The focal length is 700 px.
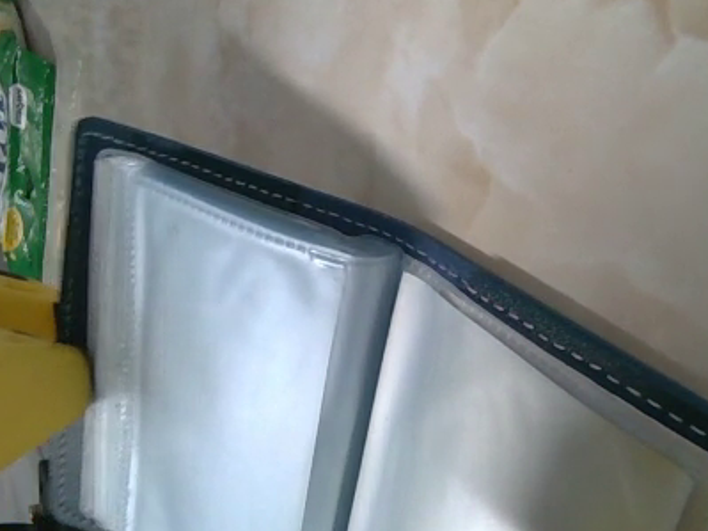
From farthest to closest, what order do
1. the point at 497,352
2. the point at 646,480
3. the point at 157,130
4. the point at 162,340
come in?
1. the point at 157,130
2. the point at 162,340
3. the point at 497,352
4. the point at 646,480

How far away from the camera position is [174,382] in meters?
0.153

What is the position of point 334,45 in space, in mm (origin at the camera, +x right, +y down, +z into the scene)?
(-4, -43, 141)

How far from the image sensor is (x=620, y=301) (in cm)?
8.6

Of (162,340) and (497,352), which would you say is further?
(162,340)

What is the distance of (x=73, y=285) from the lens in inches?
6.42

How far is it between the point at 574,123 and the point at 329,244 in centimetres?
4.6

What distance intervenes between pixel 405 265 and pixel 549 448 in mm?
40

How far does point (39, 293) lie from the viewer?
0.661 feet

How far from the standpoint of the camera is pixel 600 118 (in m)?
0.088

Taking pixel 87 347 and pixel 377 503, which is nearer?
pixel 377 503

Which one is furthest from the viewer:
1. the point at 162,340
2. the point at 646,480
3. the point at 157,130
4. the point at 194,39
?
the point at 157,130

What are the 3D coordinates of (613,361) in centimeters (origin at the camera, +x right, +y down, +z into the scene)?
(3.3, 1.2, 8.6)

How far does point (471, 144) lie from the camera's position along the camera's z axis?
109mm

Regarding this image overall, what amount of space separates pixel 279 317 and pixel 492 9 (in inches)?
2.52

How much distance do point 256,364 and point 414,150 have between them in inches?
2.02

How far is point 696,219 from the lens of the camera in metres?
0.077

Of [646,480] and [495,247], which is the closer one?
[646,480]

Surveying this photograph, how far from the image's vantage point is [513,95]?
10.1 centimetres

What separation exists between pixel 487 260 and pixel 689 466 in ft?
0.140

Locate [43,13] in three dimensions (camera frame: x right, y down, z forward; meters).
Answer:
(-0.153, -0.124, 0.368)

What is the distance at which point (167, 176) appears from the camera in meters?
0.145

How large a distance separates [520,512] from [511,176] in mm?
50
